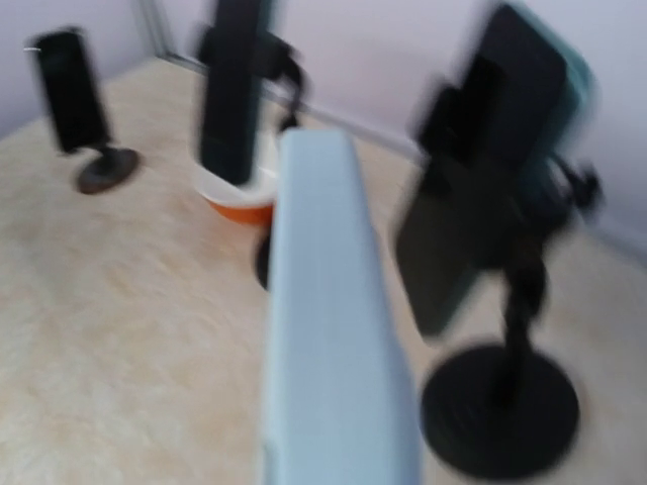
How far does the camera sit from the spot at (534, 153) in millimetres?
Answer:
154 mm
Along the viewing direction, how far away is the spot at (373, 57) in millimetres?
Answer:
575 mm
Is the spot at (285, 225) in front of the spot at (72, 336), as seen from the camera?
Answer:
Yes
